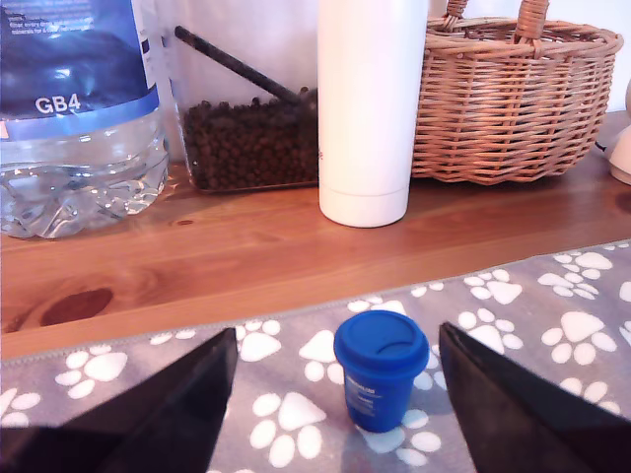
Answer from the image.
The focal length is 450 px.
Of the surface at (158, 222) and the surface at (293, 75), nearest the camera position is the surface at (158, 222).
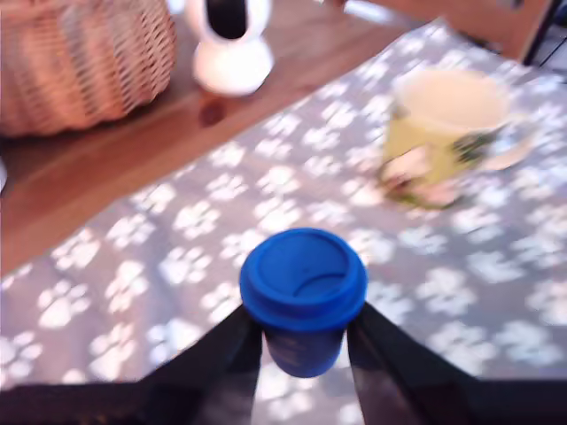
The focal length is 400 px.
Of the surface at (240, 85) and the surface at (195, 209), nearest the camera position is the surface at (195, 209).
